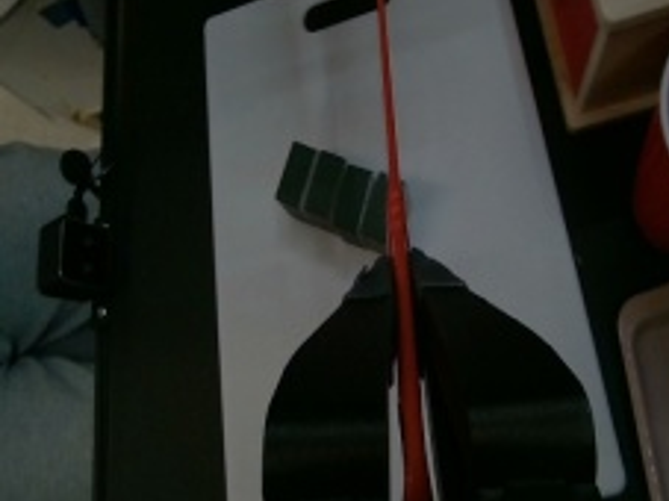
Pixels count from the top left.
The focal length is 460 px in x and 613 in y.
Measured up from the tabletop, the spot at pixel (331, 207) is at 40 millimetres.
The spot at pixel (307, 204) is 40 millimetres above the tabletop.
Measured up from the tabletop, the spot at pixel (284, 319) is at 0 millimetres.
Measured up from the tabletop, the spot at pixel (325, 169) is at 41 millimetres.
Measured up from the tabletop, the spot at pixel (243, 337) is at 0 millimetres.
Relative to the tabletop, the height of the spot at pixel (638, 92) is 21 millimetres.
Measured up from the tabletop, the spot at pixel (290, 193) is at 40 millimetres.
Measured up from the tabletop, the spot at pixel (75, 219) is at 32 millimetres.
